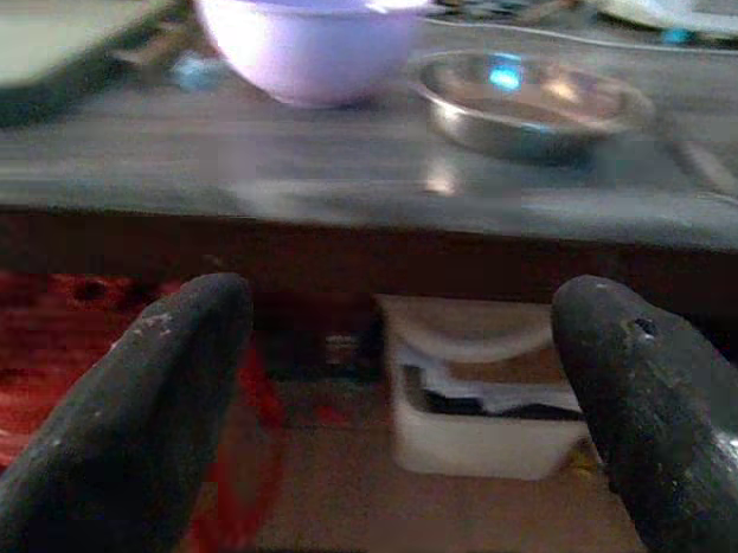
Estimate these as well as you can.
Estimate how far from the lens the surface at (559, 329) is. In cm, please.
9.7
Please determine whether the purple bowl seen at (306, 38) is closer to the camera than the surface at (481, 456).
yes
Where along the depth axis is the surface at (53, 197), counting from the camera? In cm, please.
24.9
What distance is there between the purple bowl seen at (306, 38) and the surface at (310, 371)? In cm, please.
77.3
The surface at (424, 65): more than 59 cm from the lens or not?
no
